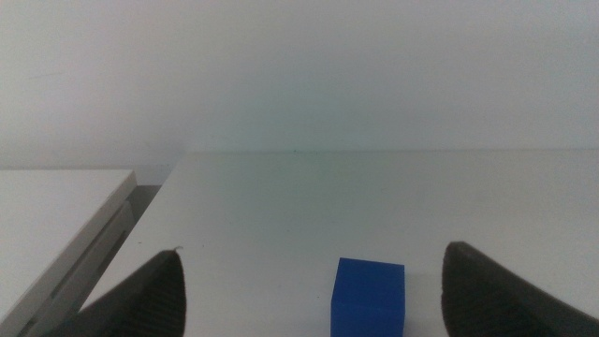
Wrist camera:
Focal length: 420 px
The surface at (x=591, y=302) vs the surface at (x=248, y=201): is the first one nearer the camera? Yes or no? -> Yes.
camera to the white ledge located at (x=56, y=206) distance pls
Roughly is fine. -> 517 millimetres.
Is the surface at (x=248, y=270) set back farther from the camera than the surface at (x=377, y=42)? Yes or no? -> No.
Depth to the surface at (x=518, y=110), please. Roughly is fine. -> 599 millimetres.
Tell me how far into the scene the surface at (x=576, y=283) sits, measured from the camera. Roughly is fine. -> 376 millimetres.
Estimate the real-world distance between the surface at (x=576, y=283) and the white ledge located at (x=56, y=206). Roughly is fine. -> 560 millimetres.
